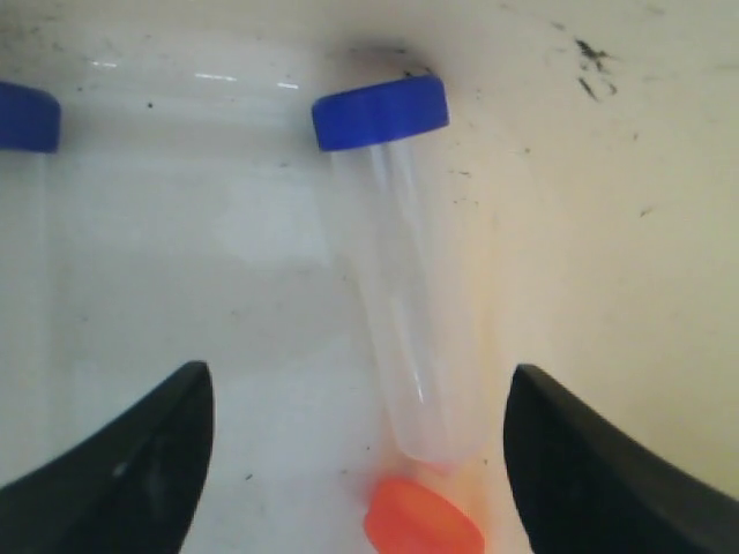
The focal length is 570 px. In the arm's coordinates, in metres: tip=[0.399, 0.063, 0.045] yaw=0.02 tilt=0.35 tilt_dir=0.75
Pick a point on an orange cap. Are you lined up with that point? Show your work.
Orange cap: at (420, 523)
Spot straight below the gripper: (322, 344)
Gap right in the picture ≈ 0.024 m
Gap up in the picture ≈ -0.046 m
Picture right, in the arm's axes = (cos(yaw), sin(yaw)) = (cos(0.02), sin(0.02)) = (1.000, 0.020)
Picture up, in the arm's axes = (-sin(yaw), cos(yaw)) = (-0.020, 1.000)
Move = gap right × picture right + gap up × picture up = 0.024 × (1.000, 0.020) + (-0.046) × (-0.020, 1.000) = (0.025, -0.046) m
New position = tip + move = (0.399, 0.063) + (0.025, -0.046) = (0.424, 0.017) m
Length of the move = √(0.025² + (-0.046)²) = 0.052 m
Lined up (within 0.02 m)? 0.052 ≥ 0.02, so no
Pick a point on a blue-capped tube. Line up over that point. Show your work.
Blue-capped tube: at (398, 335)
Spot straight below the gripper: (322, 344)
Gap right in the picture ≈ 0.023 m
Gap up in the picture ≈ 0.002 m
Picture right, in the arm's axes = (cos(yaw), sin(yaw)) = (cos(0.02), sin(0.02)) = (1.000, 0.020)
Picture up, in the arm's axes = (-sin(yaw), cos(yaw)) = (-0.020, 1.000)
Move = gap right × picture right + gap up × picture up = 0.023 × (1.000, 0.020) + 0.002 × (-0.020, 1.000) = (0.023, 0.002) m
New position = tip + move = (0.399, 0.063) + (0.023, 0.002) = (0.422, 0.065) m
Length of the move = √(0.023² + 0.002²) = 0.023 m
Already lined up (within 0.02 m)? 0.023 ≥ 0.02, so no
